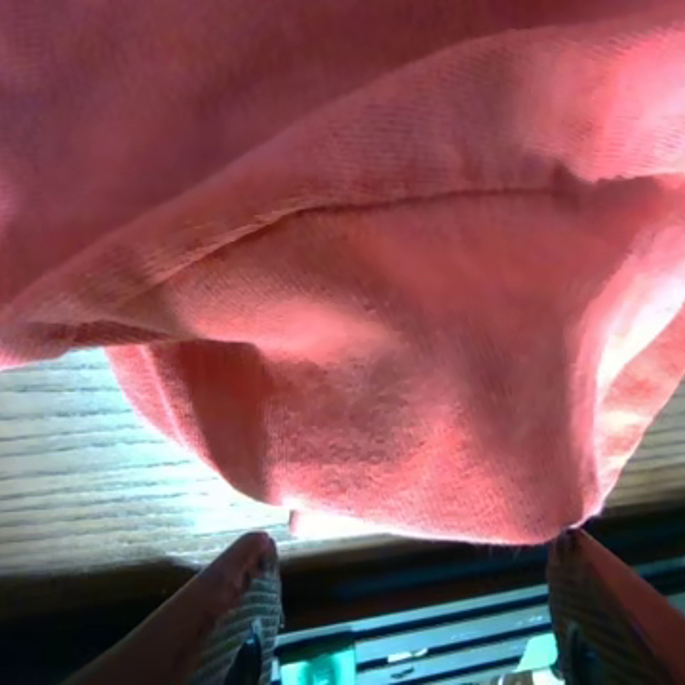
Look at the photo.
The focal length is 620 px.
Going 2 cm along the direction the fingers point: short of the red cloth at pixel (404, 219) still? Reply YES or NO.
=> YES.
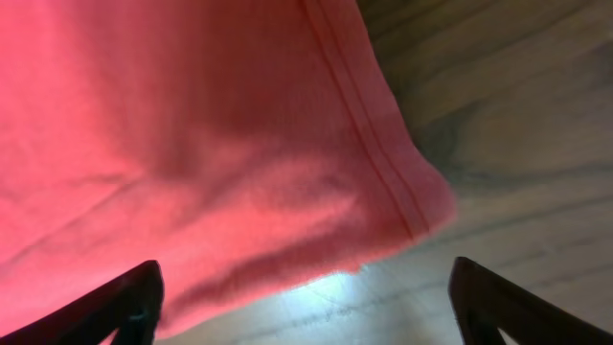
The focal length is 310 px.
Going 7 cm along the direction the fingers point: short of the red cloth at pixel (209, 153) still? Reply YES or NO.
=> NO.
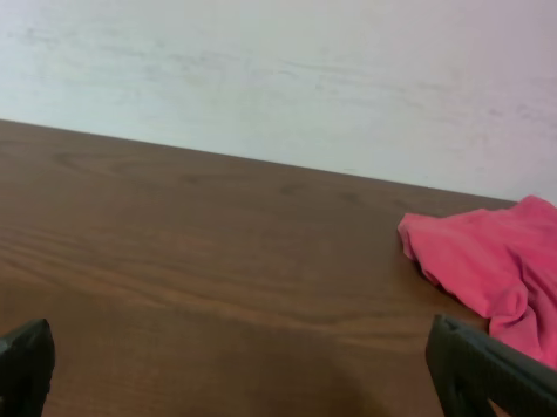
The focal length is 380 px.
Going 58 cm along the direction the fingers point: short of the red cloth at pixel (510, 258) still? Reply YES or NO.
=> NO.
